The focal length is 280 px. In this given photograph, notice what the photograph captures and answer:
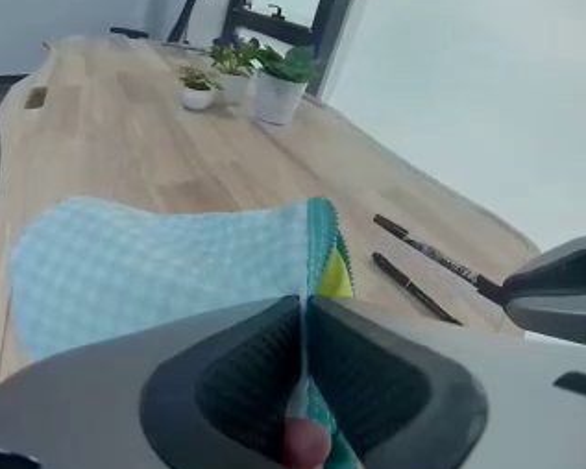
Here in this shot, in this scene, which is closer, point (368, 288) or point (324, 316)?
point (324, 316)

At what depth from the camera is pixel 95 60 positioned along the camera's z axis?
22.25 inches

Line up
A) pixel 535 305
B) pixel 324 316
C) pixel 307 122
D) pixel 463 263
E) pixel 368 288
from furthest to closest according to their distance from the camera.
pixel 307 122, pixel 463 263, pixel 368 288, pixel 535 305, pixel 324 316

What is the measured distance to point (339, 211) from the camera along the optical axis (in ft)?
1.202

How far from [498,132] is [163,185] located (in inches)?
36.99

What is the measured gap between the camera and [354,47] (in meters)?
0.993

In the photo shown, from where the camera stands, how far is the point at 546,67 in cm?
54.0

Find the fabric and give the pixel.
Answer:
[172,270]

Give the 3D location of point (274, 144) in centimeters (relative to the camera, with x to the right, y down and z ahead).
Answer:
(-3.3, -15.3, 46.2)

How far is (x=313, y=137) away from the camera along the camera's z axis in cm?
53.7

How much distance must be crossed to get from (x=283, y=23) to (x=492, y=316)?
151.1 centimetres

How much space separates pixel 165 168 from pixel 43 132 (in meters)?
0.202

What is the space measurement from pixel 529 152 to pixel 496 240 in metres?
0.501

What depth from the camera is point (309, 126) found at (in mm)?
584

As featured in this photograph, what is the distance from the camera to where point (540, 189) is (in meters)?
0.681

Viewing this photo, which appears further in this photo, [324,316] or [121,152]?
[121,152]

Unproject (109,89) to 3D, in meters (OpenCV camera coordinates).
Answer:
(-0.377, -0.274, 0.452)

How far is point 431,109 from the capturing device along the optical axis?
0.860 m
